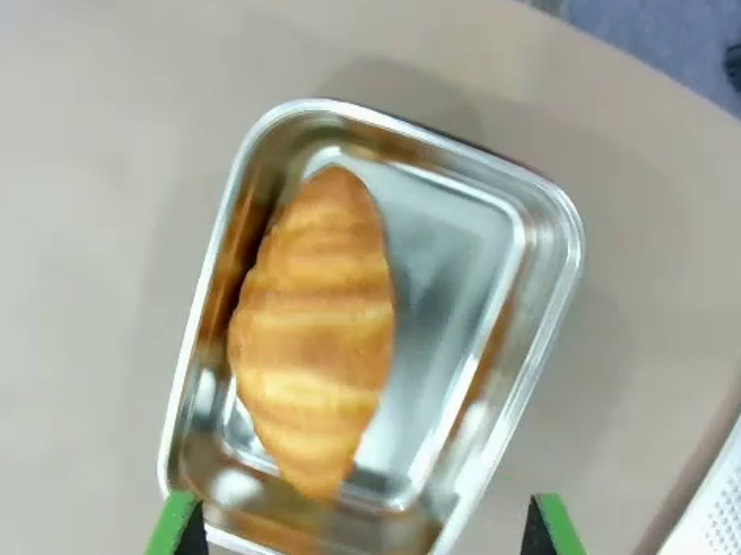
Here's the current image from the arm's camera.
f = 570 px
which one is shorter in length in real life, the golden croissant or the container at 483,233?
The golden croissant.
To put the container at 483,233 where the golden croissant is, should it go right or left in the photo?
Left.
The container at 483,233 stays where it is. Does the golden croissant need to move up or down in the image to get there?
Up.
